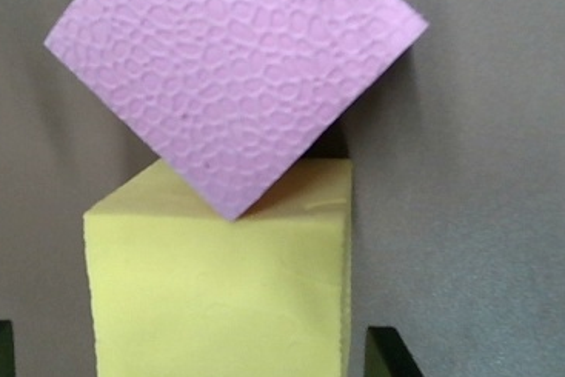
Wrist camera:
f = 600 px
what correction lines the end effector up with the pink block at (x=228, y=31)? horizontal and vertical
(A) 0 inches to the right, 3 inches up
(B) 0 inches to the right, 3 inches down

(A)

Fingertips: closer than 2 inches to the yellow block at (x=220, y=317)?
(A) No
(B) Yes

(B)

